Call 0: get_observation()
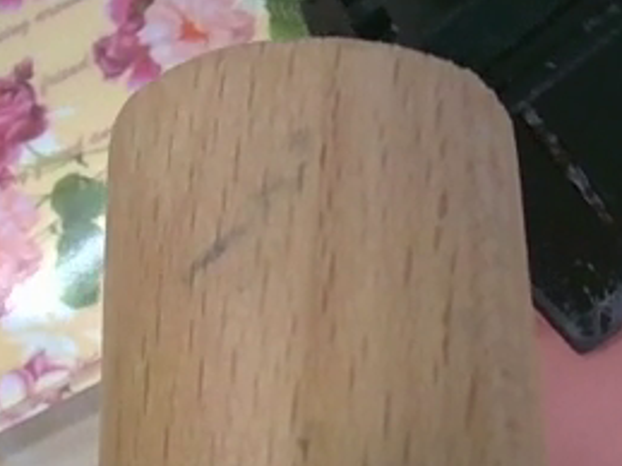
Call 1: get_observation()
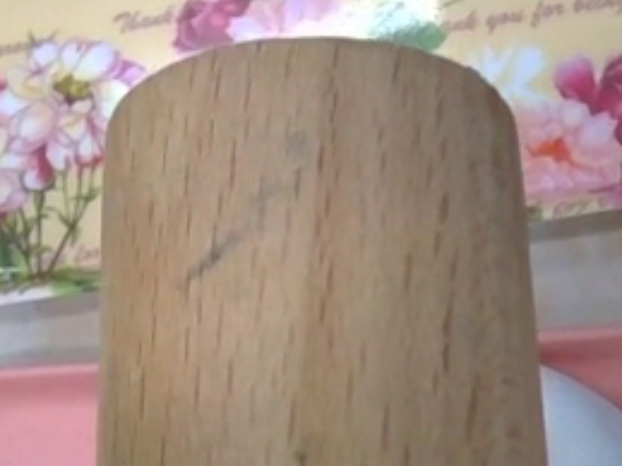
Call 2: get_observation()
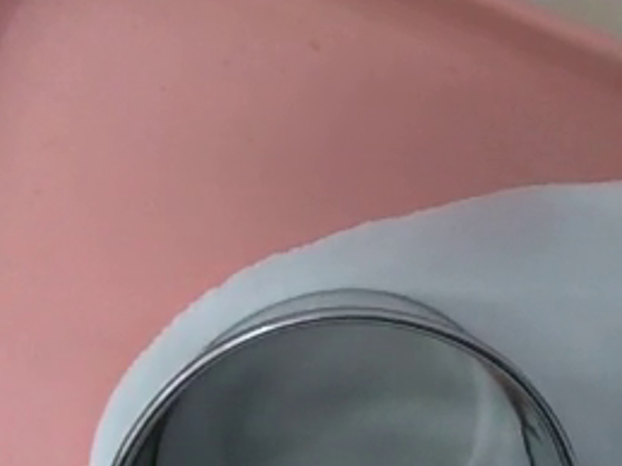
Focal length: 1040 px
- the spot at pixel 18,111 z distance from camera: 171 mm.
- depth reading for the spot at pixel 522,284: 169 mm.
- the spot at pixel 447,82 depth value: 170 mm.
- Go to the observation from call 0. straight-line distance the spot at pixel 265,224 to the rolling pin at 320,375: 12 mm.
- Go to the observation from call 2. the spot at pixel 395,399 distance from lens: 170 mm.
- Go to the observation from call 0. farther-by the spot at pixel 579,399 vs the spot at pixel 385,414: 167 mm.
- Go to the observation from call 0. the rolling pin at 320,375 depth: 70 mm.
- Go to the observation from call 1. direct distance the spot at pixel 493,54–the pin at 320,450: 191 mm.
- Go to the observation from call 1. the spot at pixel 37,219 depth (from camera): 262 mm.
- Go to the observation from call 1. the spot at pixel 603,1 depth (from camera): 242 mm.
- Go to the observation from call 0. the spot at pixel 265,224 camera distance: 75 mm.
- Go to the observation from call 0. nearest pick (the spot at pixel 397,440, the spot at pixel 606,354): The spot at pixel 397,440.
